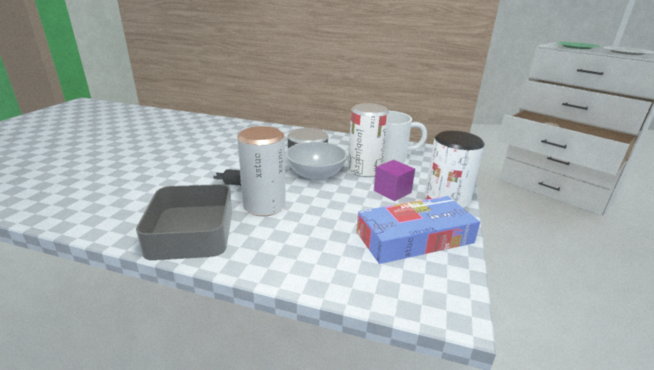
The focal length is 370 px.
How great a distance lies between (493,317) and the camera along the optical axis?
127.1cm

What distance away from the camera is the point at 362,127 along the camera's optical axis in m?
0.642

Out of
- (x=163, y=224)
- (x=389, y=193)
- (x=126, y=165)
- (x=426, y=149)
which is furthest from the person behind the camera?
(x=426, y=149)

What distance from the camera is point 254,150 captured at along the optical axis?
507 millimetres

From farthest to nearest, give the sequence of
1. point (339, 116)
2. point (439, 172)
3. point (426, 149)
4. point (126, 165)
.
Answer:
point (339, 116), point (426, 149), point (126, 165), point (439, 172)

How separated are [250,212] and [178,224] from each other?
0.333 ft

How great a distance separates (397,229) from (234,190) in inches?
11.46

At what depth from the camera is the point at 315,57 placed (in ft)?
3.464

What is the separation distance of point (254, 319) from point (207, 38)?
35.33 inches

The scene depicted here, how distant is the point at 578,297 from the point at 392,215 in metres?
1.252

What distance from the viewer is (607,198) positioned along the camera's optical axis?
71.82 inches

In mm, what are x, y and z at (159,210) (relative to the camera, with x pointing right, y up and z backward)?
(-244, -37, -544)

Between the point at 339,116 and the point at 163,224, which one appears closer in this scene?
the point at 163,224

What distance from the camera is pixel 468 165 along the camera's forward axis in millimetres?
555

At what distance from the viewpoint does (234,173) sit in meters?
0.631

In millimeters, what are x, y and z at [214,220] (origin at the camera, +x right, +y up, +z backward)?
(-163, -51, -544)

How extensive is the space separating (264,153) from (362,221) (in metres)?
0.162

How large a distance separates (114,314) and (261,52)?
96.8 centimetres

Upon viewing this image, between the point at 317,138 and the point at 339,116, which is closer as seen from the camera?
the point at 317,138

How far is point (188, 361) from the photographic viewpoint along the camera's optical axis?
1.086 metres

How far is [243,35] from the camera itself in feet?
3.566

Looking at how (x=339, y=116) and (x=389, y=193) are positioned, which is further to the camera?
(x=339, y=116)

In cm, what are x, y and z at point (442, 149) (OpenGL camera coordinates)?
(17.3, 5.3, -56.0)
